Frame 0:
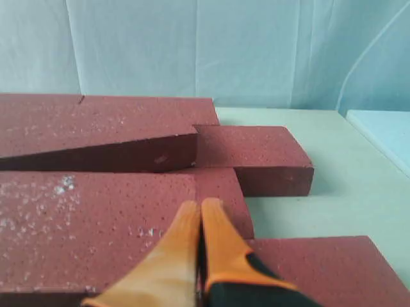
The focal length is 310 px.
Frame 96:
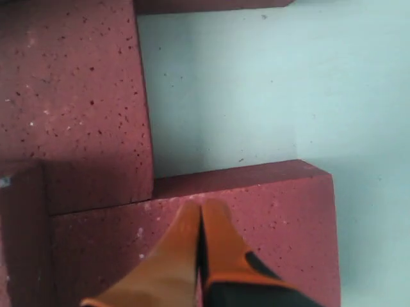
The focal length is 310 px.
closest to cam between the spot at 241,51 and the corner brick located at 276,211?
the corner brick located at 276,211
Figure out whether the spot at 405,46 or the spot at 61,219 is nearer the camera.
the spot at 61,219
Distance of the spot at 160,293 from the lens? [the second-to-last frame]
around 2.4 in
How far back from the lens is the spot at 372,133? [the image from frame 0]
around 24.0 in
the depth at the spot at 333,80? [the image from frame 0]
around 27.3 in
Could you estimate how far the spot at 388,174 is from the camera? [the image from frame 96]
around 10.4 in
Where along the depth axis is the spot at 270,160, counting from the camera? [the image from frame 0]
around 16.9 in
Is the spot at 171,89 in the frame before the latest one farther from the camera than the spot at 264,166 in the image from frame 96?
yes
